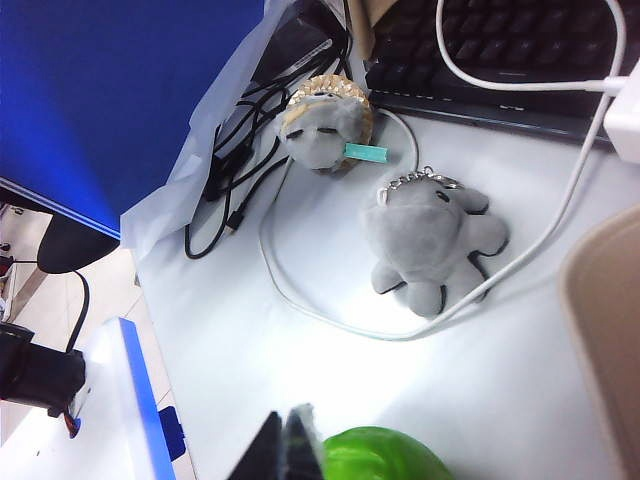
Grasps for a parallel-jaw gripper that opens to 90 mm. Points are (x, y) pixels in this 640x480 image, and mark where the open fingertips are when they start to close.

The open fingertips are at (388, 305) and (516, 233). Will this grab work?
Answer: No

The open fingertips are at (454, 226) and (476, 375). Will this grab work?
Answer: No

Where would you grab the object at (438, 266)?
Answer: [[357, 266], [490, 195]]

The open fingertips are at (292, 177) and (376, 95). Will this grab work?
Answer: Yes

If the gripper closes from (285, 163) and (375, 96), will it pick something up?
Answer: Yes

